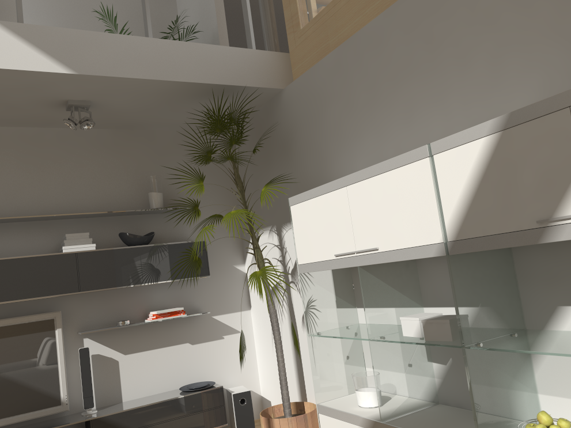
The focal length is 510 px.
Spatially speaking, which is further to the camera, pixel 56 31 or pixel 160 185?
pixel 160 185

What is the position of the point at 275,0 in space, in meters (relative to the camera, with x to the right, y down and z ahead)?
(-0.16, -3.25, 7.79)

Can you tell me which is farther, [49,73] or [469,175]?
[49,73]

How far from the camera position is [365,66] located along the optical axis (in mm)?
3099

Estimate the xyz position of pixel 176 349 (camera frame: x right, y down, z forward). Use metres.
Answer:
(-0.92, 1.15, 4.32)

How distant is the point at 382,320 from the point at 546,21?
61.3 inches

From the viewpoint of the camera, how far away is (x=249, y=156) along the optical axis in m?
4.53

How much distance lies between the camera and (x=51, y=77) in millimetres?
3203

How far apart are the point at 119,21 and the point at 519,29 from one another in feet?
15.5

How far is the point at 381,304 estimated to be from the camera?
266 cm

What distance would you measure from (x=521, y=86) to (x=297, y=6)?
2.19 metres

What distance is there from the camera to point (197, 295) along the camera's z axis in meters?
4.48

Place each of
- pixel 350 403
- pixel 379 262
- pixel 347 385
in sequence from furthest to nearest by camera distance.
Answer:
pixel 347 385, pixel 350 403, pixel 379 262

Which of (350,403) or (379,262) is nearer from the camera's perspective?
(379,262)

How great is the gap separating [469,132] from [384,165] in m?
0.51

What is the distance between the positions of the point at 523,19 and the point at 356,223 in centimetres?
118

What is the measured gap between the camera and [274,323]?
12.3 feet

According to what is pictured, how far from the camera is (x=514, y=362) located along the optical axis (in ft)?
7.16

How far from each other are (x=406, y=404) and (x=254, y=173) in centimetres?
243

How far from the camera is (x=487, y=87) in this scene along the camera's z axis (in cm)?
236

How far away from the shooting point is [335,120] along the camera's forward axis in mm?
3392

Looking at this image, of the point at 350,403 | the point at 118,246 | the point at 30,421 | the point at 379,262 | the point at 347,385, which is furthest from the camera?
the point at 118,246

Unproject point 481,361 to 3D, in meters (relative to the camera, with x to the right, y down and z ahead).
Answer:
(0.80, 0.60, 2.09)
